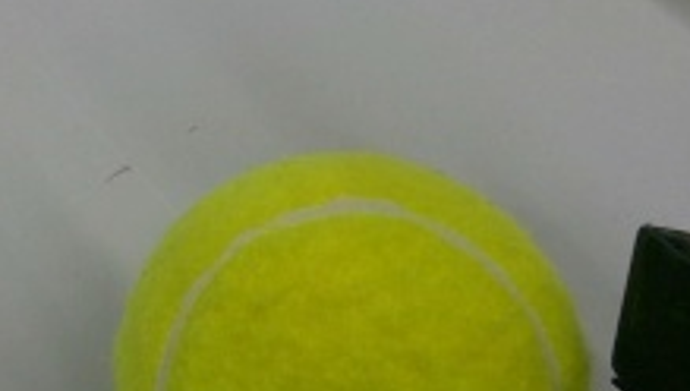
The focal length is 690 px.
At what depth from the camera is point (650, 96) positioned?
17.0 cm

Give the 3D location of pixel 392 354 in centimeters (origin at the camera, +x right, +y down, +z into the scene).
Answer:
(0.5, 1.7, 7.3)

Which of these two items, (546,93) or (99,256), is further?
(546,93)

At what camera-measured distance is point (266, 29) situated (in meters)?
0.17

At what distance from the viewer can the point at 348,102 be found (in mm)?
160

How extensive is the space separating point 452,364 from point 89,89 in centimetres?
11.4

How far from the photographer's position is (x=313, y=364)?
0.07m

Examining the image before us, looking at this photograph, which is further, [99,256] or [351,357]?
[99,256]

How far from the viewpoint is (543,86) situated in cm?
16.8

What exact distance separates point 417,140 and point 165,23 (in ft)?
0.22

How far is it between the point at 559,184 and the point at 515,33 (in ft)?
0.13

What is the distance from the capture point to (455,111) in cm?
16.3

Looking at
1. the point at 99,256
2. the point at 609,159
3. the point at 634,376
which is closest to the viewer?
the point at 634,376

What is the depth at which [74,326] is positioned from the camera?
5.24 inches

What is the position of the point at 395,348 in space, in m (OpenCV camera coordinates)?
(0.005, 0.016, 0.073)

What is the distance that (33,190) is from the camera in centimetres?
14.3

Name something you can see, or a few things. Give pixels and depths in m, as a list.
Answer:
- tennis ball (354, 361): 0.073 m
